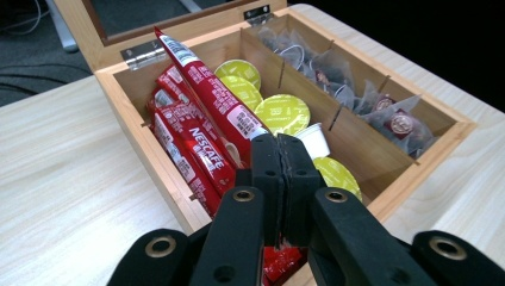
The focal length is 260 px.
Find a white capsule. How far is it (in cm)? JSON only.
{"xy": [313, 140], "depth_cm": 21.7}
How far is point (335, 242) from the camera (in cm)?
6.0
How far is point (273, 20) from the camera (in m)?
0.300
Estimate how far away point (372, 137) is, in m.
0.203
